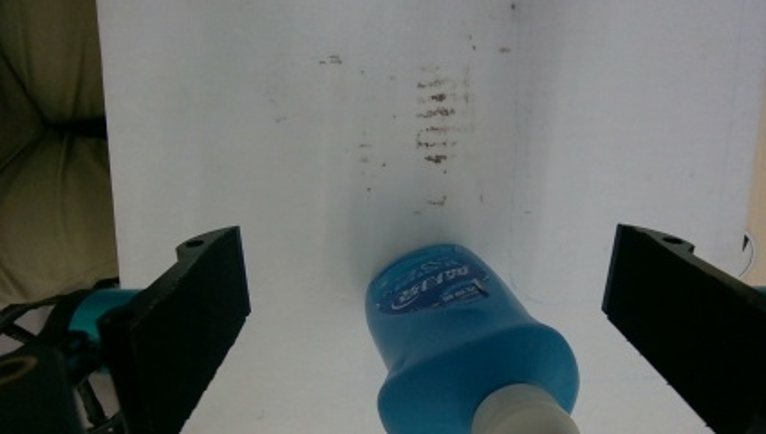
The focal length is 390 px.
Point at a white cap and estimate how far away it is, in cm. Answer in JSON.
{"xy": [519, 411], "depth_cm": 12.6}
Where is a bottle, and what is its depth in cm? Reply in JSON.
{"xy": [483, 378], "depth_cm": 14.2}
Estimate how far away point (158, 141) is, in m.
0.285
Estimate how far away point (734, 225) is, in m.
0.327
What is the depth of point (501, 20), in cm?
29.1
